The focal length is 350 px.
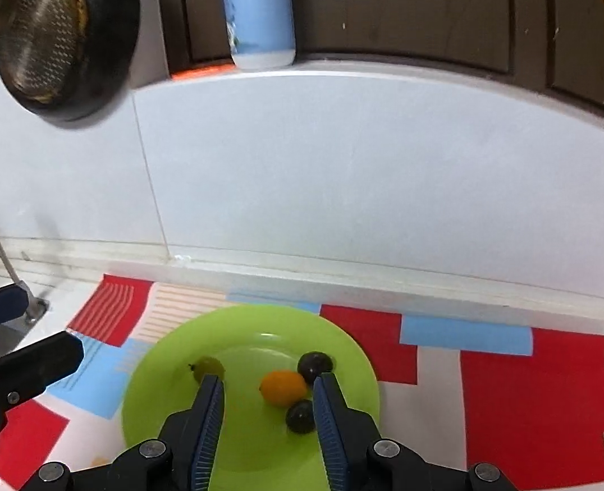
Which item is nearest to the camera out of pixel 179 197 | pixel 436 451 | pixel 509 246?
pixel 436 451

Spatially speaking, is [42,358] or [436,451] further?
[436,451]

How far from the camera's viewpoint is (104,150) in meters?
0.331

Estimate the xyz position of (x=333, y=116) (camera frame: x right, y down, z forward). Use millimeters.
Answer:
(28, -109, 276)

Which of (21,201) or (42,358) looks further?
(21,201)

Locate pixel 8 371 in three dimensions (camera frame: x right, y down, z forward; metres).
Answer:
(-0.099, 0.039, 0.079)

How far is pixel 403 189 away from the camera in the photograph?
29.8 cm

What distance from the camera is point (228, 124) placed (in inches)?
11.65

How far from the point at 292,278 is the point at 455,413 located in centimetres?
21.0

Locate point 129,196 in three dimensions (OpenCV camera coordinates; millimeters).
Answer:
(-195, -61, 360)

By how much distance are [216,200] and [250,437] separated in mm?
228

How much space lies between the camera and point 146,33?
283mm

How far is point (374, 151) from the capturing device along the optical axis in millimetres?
285

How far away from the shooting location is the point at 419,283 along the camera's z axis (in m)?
0.339

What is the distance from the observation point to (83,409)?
0.254 m

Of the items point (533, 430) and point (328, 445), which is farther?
point (533, 430)

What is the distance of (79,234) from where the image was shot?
410 millimetres

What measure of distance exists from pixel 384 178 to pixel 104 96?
280mm

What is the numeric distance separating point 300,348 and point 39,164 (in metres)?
0.408

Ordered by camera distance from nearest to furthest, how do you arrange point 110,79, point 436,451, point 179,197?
1. point 436,451
2. point 110,79
3. point 179,197

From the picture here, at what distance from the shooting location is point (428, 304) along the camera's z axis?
33.7 centimetres

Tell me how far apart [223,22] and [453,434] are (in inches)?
17.55

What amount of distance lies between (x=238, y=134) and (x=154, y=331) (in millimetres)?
226
